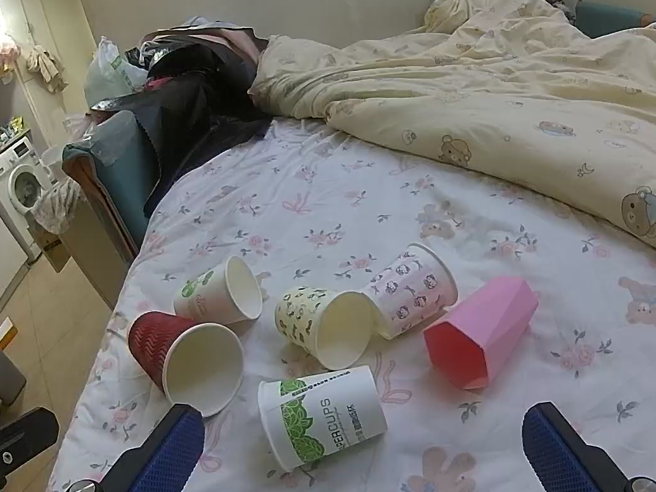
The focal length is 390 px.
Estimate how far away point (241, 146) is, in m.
0.817
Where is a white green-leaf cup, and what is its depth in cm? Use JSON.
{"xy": [313, 416], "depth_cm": 25.3}
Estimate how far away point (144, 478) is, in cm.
7.6
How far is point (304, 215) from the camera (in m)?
0.548
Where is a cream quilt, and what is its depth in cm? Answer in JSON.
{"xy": [640, 127], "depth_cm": 42.9}
